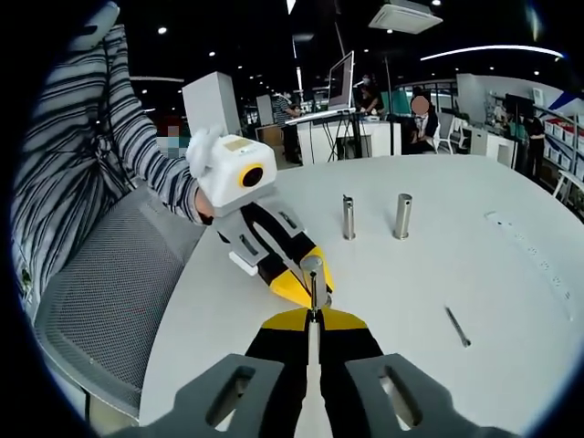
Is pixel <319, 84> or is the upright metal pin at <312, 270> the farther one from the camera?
Pixel <319, 84> is the farther one.
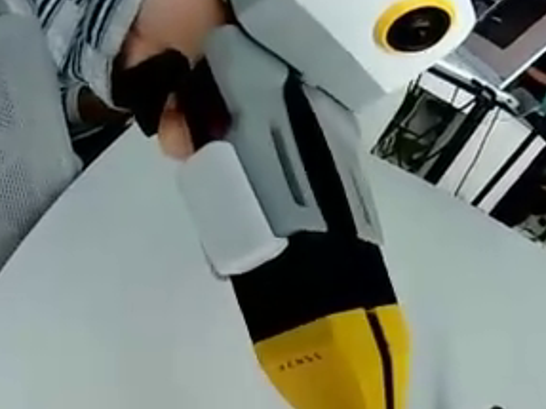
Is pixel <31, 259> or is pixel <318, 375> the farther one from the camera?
Pixel <31, 259> is the farther one.
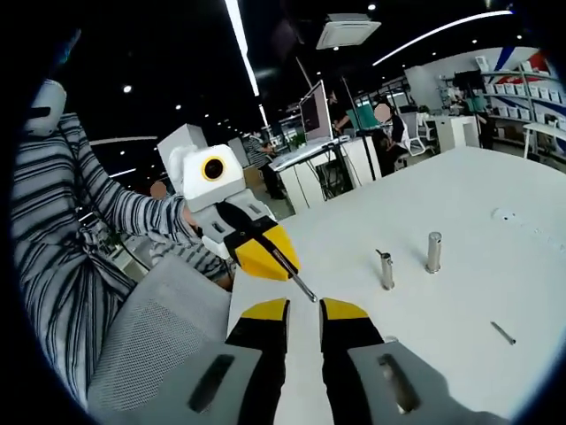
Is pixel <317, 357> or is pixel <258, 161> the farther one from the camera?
Pixel <258, 161> is the farther one.
